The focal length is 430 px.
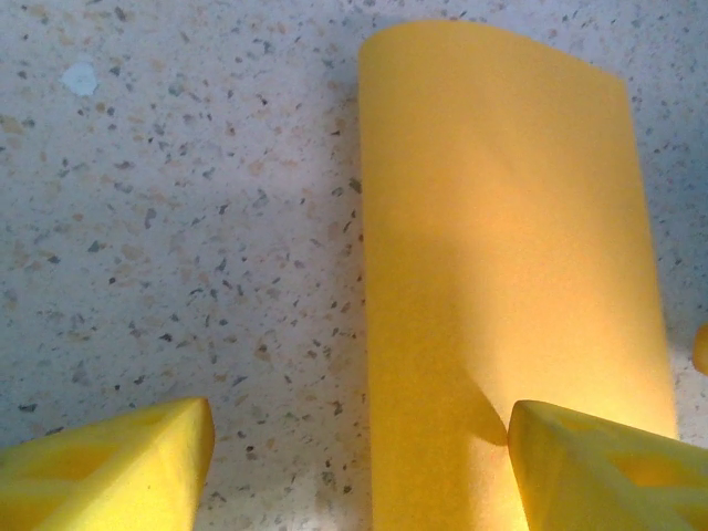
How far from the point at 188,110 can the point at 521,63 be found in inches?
3.43

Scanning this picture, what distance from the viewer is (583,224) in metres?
0.120

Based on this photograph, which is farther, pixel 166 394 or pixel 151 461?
pixel 166 394

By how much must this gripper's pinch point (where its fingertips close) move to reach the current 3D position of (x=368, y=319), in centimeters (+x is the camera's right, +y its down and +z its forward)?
(0.2, -2.1, 1.1)

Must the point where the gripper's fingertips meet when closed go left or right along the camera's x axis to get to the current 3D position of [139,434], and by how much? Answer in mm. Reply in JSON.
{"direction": "left", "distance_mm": 38}

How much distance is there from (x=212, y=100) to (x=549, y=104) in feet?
0.298

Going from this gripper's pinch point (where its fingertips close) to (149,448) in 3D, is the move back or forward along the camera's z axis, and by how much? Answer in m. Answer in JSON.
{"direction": "back", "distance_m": 0.024}

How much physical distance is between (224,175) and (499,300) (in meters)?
0.075

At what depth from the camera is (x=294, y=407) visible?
11.1 cm

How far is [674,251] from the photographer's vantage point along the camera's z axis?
16.0cm

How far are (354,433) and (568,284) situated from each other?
69mm

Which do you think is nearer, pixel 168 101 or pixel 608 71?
pixel 168 101

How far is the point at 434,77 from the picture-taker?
0.327 ft

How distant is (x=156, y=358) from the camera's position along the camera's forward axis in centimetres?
10.2

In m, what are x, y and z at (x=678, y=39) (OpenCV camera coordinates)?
(0.131, -0.091, 0.173)

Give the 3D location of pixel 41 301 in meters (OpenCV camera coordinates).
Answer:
(-0.070, 0.008, 0.096)

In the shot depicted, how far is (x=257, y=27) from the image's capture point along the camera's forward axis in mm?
118

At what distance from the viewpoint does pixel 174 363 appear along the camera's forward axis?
103 millimetres

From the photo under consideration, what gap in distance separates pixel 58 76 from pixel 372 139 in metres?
0.076

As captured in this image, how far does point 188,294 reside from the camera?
0.106 meters

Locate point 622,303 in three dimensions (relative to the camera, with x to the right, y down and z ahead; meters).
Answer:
(0.078, 0.011, 0.125)

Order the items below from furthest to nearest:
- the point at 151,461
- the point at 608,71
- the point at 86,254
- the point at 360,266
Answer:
1. the point at 608,71
2. the point at 360,266
3. the point at 86,254
4. the point at 151,461

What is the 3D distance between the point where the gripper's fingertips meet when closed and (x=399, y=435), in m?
0.009

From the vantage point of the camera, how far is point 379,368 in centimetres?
9.8

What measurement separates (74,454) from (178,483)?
0.061 ft

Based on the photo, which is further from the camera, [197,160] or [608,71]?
[608,71]

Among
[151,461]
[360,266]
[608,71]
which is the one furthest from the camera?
[608,71]
